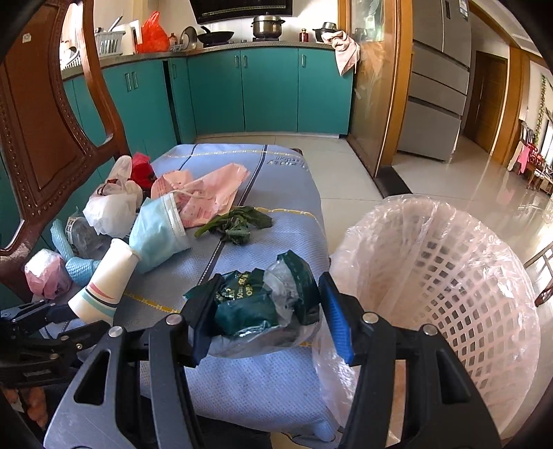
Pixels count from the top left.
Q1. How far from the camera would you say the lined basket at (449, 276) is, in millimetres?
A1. approximately 217 millimetres

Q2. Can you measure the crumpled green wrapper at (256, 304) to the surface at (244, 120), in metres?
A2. approximately 1.702 metres

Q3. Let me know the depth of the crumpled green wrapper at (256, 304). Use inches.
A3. approximately 3.5 inches

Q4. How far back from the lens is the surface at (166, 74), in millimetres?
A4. approximately 963 millimetres

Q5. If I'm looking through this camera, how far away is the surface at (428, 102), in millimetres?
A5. approximately 1139 millimetres

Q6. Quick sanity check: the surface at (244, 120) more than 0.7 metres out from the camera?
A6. yep

